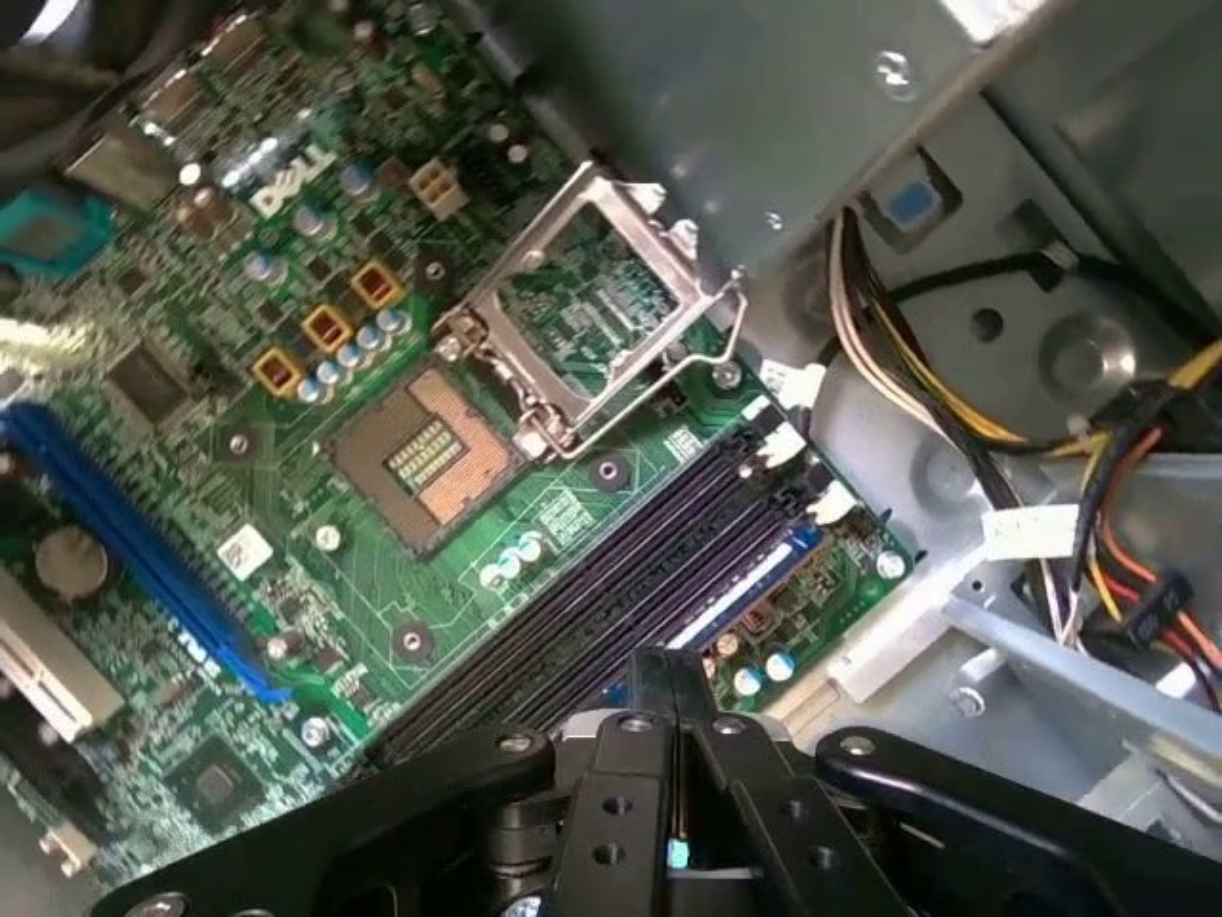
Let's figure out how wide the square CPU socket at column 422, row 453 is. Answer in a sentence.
To grasp the square CPU socket at column 422, row 453, the gripper must open about 0.039 meters.
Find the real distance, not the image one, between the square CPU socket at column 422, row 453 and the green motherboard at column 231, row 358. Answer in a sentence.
Going straight from the square CPU socket at column 422, row 453 to the green motherboard at column 231, row 358 covers 0.061 meters.
